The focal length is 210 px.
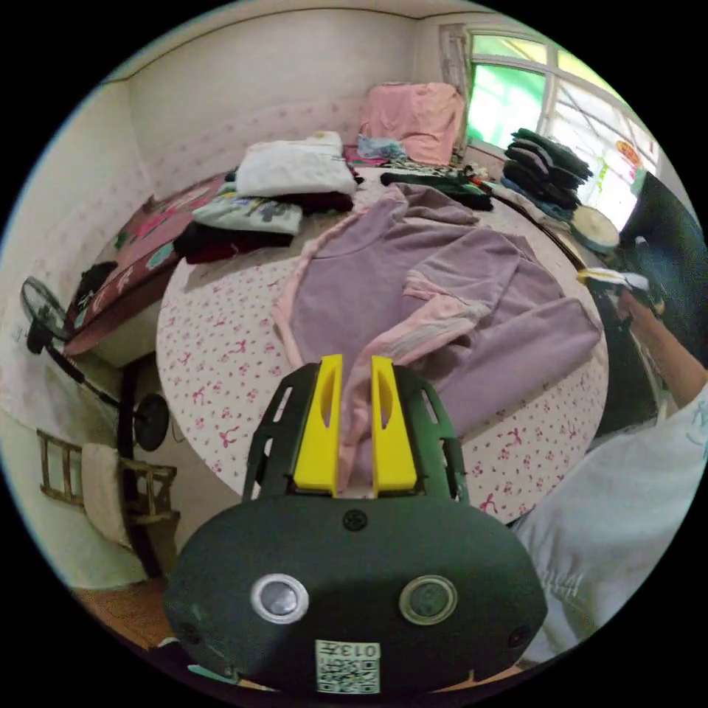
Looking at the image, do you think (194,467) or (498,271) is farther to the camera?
(498,271)

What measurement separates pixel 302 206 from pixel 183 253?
0.310 m

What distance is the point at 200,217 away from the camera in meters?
0.289

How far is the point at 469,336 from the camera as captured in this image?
0.814ft

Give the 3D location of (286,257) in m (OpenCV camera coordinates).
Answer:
(-0.147, -0.212, 0.395)

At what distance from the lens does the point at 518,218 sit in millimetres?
562

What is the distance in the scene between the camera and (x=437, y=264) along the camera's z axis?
35.5 cm

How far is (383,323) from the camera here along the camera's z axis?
0.300 m

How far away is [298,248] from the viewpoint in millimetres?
407

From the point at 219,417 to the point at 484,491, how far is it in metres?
0.363

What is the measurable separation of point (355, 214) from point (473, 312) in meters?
0.366

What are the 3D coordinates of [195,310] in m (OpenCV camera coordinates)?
(-0.323, -0.093, 0.335)

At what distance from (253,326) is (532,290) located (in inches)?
21.17

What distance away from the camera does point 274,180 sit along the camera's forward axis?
327mm

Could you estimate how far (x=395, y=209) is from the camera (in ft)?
1.269

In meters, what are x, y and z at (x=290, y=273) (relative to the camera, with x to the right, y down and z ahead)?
(-0.127, -0.162, 0.369)

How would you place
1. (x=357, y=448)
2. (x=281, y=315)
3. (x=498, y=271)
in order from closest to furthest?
(x=357, y=448) < (x=281, y=315) < (x=498, y=271)

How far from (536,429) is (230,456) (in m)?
0.430

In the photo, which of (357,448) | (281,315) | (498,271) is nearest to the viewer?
(357,448)

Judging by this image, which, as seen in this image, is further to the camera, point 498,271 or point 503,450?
point 498,271

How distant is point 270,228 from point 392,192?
1.005 ft

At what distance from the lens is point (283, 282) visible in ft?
1.173

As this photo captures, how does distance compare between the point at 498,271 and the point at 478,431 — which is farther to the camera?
the point at 498,271
